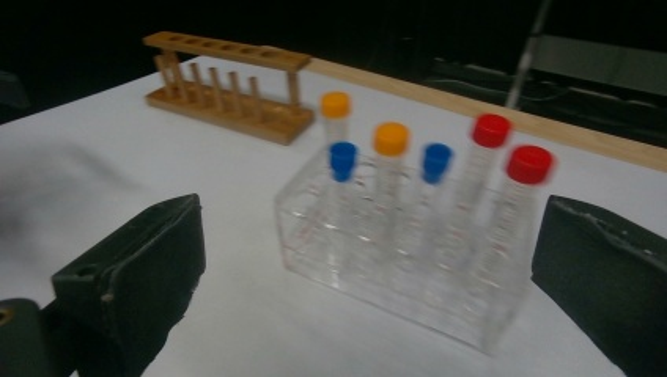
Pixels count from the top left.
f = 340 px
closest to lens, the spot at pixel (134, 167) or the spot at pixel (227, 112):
The spot at pixel (134, 167)
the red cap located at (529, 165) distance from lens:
16.0 cm
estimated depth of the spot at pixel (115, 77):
85.4 cm
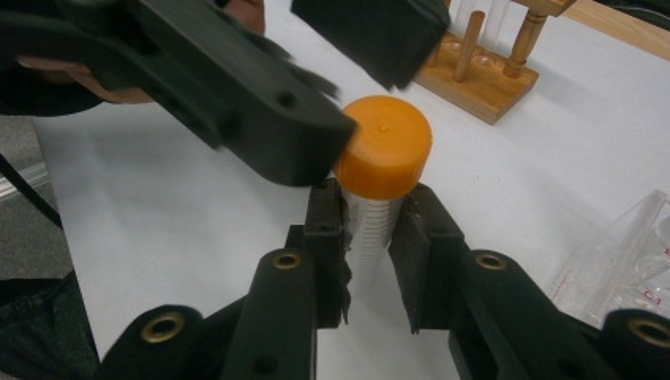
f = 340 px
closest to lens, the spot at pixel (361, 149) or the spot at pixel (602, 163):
The spot at pixel (361, 149)
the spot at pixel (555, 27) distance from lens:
35.5 cm
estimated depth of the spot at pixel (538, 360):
4.7 cm
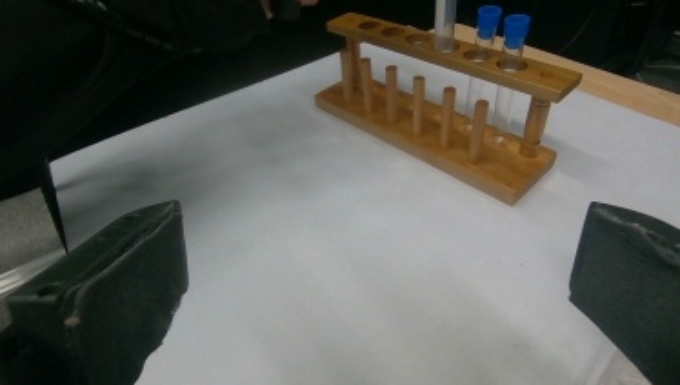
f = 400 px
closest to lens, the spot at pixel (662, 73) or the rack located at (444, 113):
The rack located at (444, 113)
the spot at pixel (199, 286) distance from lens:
28.4 cm
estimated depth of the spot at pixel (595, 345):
22.6 cm
